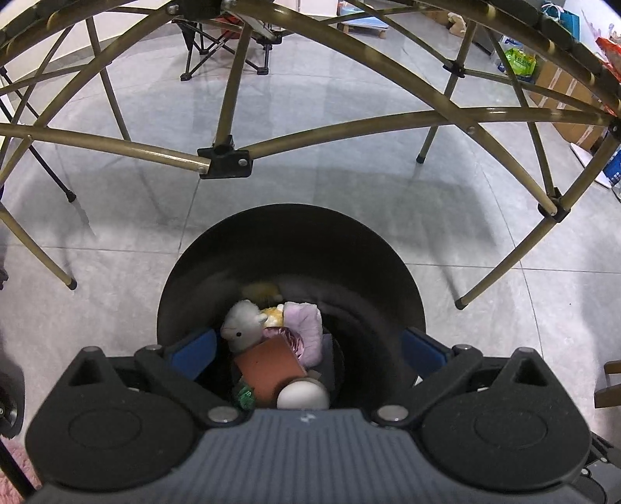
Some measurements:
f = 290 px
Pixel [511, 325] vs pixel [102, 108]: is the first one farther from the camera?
no
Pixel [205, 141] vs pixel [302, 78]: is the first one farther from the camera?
no
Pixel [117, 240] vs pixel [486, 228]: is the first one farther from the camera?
no
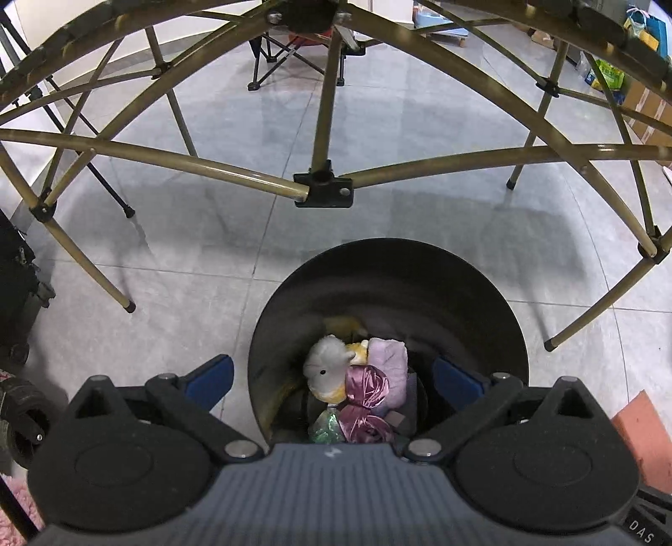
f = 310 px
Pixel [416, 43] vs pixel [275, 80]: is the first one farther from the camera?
no
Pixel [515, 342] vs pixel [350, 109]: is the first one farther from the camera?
no
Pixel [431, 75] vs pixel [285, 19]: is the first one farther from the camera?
yes
